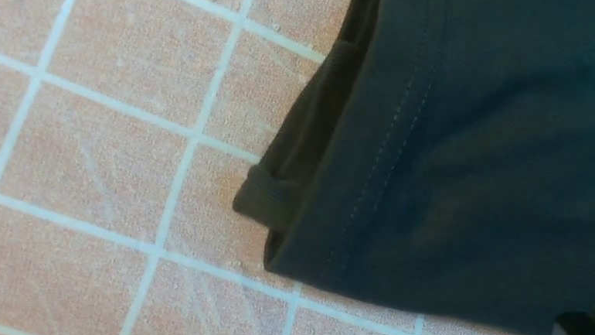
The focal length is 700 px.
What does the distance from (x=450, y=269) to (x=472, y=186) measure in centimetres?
3.0

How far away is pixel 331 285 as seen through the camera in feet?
0.758

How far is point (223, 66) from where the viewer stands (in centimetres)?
23.0

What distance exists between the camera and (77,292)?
0.219 metres

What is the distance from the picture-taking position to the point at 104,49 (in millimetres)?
221

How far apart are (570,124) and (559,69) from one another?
20 mm

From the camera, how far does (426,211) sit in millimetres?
237

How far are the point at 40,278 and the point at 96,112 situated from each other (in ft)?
0.174

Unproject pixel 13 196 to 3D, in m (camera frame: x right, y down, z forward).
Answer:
(-0.084, 0.009, 0.215)

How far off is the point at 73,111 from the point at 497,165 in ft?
0.462

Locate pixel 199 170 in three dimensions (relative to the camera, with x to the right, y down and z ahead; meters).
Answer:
(-0.031, 0.001, 0.228)

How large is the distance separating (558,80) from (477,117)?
34 millimetres

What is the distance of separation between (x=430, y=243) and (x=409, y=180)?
23 mm

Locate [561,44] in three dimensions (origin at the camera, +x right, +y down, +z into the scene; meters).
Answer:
(0.095, -0.044, 0.247)

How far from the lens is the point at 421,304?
23.9 cm

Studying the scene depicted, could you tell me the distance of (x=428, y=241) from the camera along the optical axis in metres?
0.237

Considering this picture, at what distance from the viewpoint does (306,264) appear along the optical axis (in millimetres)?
226

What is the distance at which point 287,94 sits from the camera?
0.236 m
